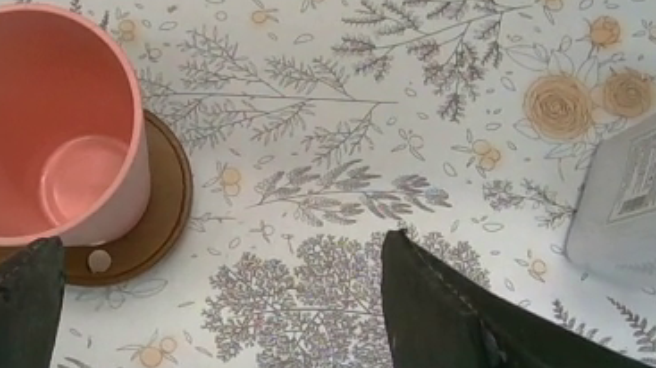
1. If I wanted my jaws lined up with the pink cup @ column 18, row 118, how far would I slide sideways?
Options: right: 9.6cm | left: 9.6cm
left: 9.6cm
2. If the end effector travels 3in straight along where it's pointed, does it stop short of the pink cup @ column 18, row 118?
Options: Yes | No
Yes
